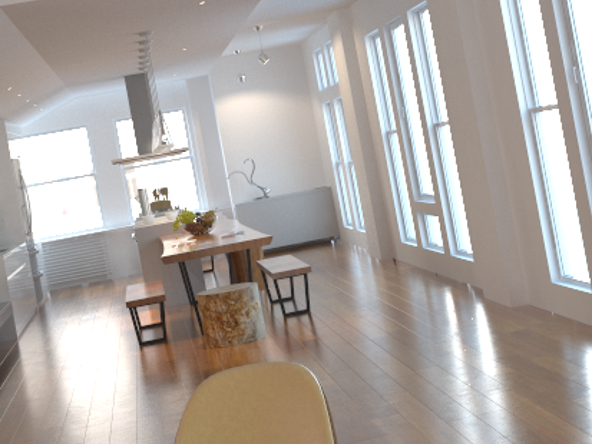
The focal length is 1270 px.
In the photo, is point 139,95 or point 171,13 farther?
point 139,95

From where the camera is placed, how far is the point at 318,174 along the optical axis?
1739cm

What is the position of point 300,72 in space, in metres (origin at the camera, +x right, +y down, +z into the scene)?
(0.06, -2.05, 17.30)

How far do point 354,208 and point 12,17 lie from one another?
7851 millimetres

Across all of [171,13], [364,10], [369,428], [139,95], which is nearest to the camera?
[369,428]

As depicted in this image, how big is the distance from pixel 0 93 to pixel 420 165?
159 inches

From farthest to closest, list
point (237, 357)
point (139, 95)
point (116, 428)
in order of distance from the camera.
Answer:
point (139, 95)
point (237, 357)
point (116, 428)

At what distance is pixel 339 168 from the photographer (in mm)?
16460

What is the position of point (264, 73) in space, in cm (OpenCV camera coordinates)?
(-43, -202, 1724)

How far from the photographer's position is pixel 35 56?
1081cm

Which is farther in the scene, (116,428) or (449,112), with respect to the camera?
(449,112)

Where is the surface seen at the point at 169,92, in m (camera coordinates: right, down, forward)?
(-1.76, -1.81, 17.63)

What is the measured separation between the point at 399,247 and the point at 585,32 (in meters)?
6.29

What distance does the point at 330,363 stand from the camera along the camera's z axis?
26.3 feet

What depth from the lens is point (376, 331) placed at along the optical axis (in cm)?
892

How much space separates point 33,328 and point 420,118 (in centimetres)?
473

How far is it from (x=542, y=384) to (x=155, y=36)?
229 inches

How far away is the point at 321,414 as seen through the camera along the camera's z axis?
3814 millimetres

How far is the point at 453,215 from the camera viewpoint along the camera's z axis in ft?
35.6

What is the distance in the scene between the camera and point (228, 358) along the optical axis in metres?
8.92

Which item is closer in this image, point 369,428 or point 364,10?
point 369,428

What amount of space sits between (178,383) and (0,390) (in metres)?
1.77

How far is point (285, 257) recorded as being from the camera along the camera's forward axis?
1160 cm
